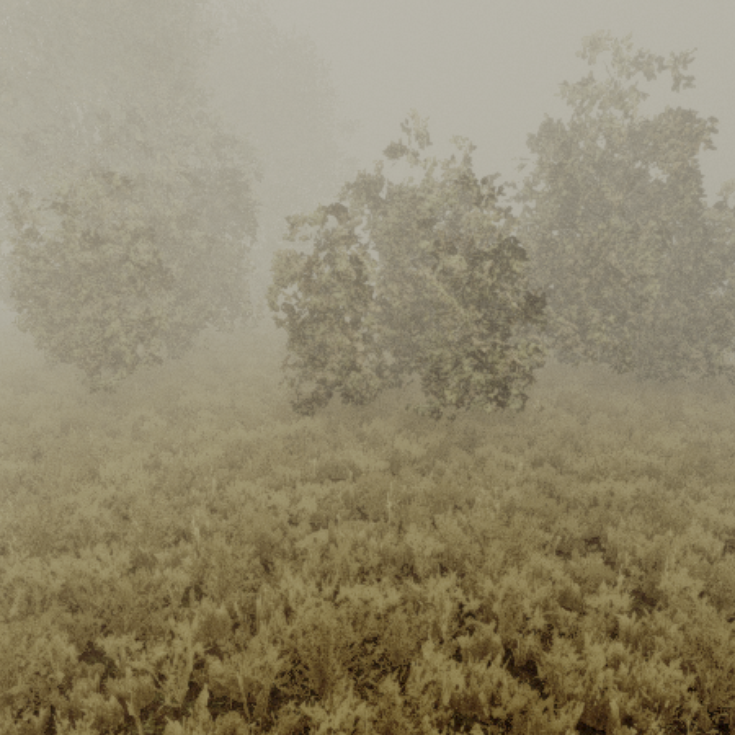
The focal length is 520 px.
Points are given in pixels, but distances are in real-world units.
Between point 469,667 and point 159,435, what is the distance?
20.1 feet

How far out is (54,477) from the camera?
6756 millimetres

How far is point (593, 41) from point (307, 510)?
11.1 meters

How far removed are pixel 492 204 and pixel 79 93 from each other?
465 inches

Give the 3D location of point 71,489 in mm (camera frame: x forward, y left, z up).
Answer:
(6433, 3792, -1571)

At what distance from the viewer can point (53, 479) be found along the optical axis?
21.2 ft

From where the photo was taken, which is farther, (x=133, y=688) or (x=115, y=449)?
(x=115, y=449)

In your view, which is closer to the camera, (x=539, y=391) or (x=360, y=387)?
(x=360, y=387)

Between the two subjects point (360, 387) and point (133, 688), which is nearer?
point (133, 688)

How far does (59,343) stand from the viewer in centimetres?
1068

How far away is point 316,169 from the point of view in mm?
34323

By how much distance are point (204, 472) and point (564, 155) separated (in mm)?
10205

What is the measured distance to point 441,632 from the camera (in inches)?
185

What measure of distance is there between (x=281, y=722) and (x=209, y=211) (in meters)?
16.4

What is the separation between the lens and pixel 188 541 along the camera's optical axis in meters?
6.11

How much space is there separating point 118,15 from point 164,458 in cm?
1528

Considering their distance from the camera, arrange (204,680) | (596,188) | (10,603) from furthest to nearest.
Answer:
(596,188) → (10,603) → (204,680)

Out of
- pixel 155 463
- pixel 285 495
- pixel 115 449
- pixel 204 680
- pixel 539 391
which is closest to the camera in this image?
pixel 204 680

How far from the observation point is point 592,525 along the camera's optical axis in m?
6.67

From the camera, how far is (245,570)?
533 cm

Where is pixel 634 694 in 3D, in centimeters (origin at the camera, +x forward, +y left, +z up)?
(399, -214, -264)

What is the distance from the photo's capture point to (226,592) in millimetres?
4682

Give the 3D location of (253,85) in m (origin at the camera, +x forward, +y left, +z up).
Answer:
(27.90, 5.78, 14.00)
